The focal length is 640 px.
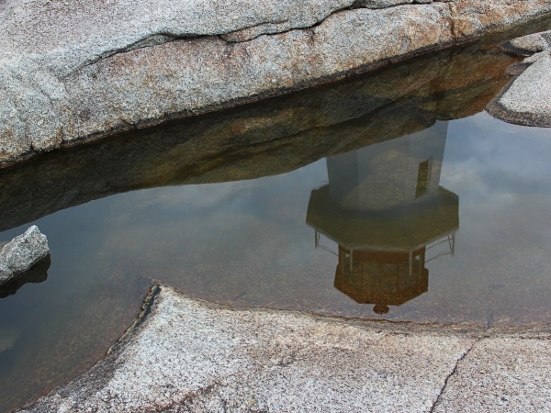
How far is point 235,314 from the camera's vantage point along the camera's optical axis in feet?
11.5

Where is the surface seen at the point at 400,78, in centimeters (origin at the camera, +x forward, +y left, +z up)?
(656, -127, 130)

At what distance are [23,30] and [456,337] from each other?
4.49 meters

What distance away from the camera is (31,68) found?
204 inches

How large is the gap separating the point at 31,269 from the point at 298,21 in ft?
11.5

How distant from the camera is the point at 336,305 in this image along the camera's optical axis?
3.72 m

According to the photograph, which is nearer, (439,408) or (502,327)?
(439,408)

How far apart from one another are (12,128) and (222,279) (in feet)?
7.94

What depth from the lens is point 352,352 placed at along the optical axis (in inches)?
123

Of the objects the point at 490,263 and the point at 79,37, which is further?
the point at 79,37

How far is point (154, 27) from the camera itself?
18.3ft

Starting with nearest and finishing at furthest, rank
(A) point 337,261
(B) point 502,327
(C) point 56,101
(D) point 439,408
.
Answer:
(D) point 439,408, (B) point 502,327, (A) point 337,261, (C) point 56,101

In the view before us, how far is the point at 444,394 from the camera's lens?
2.80 metres

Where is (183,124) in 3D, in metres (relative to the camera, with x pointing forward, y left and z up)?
(5.79, 0.84, 0.75)

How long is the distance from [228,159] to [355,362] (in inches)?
108

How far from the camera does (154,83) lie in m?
5.63

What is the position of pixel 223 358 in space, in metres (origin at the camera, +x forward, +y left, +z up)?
(3.09, 0.25, -0.74)

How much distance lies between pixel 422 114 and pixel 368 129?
59 cm

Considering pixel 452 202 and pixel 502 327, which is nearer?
pixel 502 327

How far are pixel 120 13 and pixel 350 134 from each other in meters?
2.33

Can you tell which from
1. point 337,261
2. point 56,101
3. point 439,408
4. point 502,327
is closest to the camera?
point 439,408

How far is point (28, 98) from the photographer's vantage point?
16.9 ft

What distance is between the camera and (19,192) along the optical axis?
197 inches
